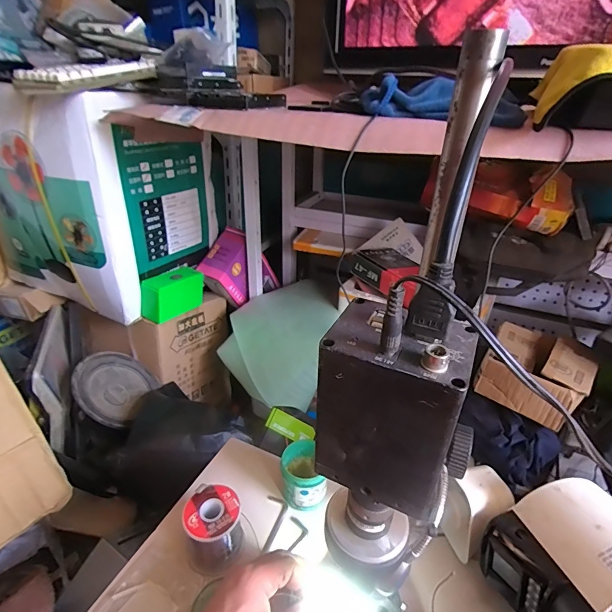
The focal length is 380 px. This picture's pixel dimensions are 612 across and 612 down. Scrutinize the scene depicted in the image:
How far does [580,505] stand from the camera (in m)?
0.355

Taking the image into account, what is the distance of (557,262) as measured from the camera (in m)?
0.849

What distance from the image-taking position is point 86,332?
107.0cm

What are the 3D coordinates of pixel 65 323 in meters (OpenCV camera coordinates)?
(-0.647, 0.048, 1.013)

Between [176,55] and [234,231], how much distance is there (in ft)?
1.647

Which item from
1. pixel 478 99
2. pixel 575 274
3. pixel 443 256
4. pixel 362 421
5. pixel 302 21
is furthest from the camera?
pixel 302 21

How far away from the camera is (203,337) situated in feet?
3.470

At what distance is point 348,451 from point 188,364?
908 mm

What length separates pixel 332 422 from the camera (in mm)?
192

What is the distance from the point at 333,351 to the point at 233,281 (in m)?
0.905

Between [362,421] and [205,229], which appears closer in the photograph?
[362,421]

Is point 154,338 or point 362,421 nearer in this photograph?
point 362,421

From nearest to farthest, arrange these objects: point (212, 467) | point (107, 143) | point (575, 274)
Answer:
point (212, 467)
point (107, 143)
point (575, 274)

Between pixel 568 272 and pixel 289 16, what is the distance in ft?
3.515

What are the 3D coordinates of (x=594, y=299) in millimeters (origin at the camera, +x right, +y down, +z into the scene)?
(880, -19, 1146)

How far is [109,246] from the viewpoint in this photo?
0.808 metres

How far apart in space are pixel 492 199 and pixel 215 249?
0.716 m

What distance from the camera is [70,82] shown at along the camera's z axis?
63.1 centimetres

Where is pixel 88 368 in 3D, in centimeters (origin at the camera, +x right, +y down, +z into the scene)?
(-50.2, 14.4, 86.7)

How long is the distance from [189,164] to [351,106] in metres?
0.433

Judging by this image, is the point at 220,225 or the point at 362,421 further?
the point at 220,225

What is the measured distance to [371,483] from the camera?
0.664ft

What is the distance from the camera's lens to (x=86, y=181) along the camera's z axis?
0.723 meters
